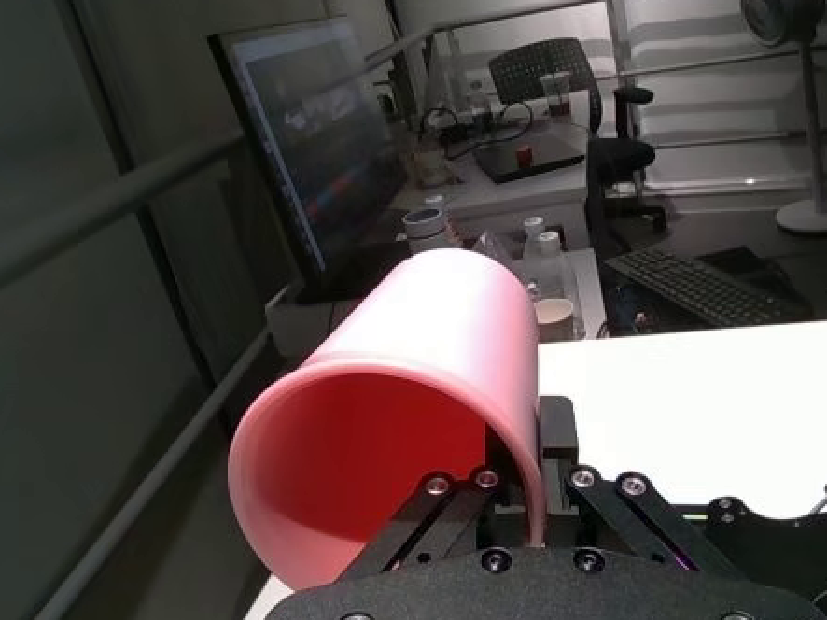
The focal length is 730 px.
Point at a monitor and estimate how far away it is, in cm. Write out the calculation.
Pixel: (299, 77)
Opposite edges: (280, 27), (363, 239)
Size in pixels = sqrt((363 - 280)**2 + (239 - 27)**2) = 228 px
Real size ~ 36.2 cm
Depth = focal length * real size / size in pixels = 730 * 36.2 / 228 = 115.9 cm
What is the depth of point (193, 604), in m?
1.274
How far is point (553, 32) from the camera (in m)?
3.171
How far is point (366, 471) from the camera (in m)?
0.203
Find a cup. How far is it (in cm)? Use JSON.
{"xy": [557, 314], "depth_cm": 108.3}
